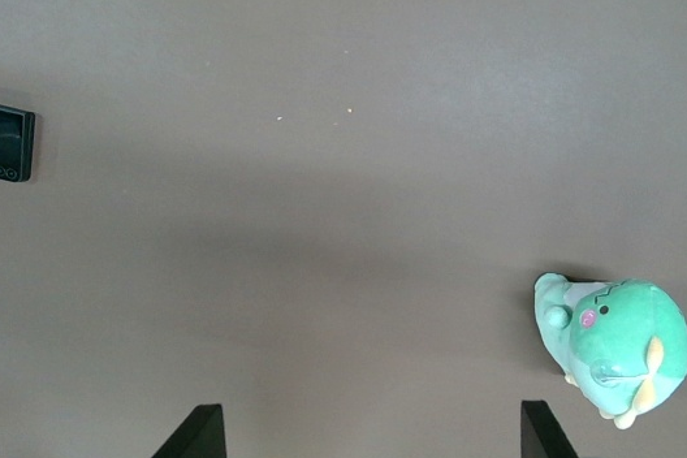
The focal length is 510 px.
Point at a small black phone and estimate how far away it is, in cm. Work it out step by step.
Pixel: (9, 143)
Edge pixels: (11, 107), (11, 181)
Apparent size = 181 - 107 = 74 px
Physical size: about 8.4 cm
Depth = focal length * physical size / apparent size = 510 * 8.4 / 74 = 57.9 cm
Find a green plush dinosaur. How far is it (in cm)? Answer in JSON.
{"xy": [617, 346], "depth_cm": 43.1}
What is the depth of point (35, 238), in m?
0.605
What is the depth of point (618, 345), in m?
0.431
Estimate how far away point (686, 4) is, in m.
0.525
